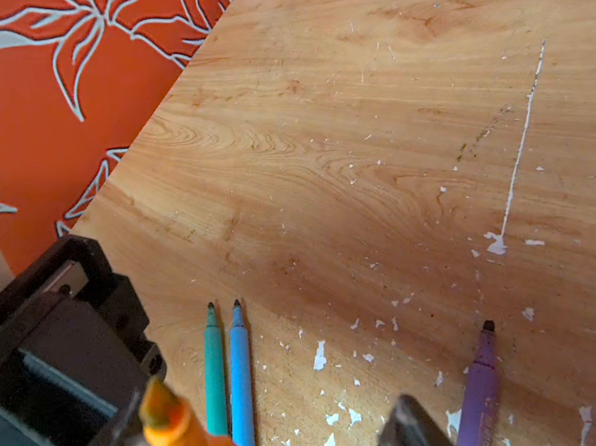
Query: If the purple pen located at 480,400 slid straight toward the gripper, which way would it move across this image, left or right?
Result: left
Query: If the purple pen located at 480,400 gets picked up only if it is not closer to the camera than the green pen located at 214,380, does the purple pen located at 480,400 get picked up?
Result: no
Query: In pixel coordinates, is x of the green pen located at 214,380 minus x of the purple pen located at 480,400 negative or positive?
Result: negative
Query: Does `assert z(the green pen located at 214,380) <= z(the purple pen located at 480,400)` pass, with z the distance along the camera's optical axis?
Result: no
